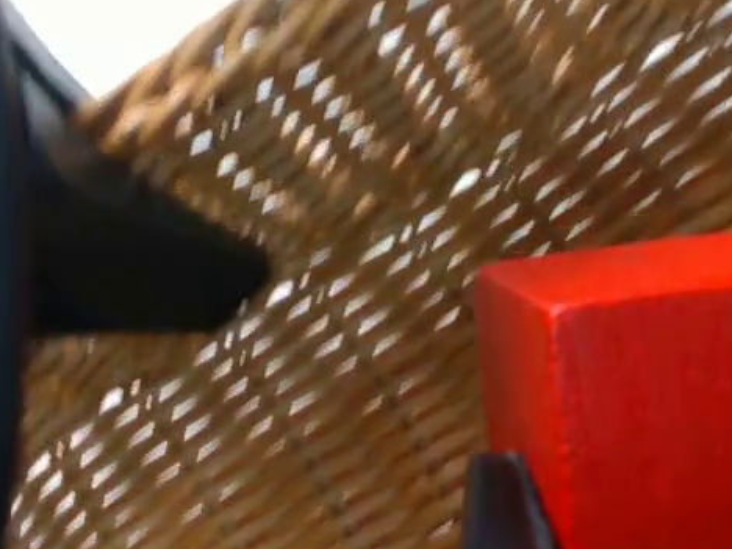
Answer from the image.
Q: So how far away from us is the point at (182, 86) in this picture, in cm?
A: ~15.2 centimeters.
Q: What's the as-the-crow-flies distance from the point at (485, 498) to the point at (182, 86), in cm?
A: ~8.4 centimeters.
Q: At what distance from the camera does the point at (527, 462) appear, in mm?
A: ~112 millimeters.
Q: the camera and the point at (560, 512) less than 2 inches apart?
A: No.
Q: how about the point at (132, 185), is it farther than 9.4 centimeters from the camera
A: Yes.
